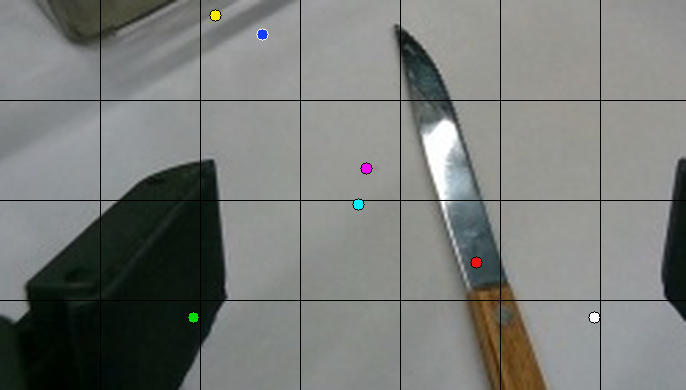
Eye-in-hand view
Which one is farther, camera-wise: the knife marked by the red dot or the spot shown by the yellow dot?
It's the spot shown by the yellow dot.
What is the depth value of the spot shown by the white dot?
It's 183 millimetres away.
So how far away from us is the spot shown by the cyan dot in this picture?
I'd estimate 195 millimetres.
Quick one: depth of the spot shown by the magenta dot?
Roughly 201 millimetres.
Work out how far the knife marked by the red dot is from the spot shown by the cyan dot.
Somewhere around 42 millimetres.
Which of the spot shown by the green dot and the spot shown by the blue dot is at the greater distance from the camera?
I think the spot shown by the blue dot.
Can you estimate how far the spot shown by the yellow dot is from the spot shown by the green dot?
I get 160 millimetres.
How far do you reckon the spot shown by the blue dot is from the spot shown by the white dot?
Roughly 152 millimetres.
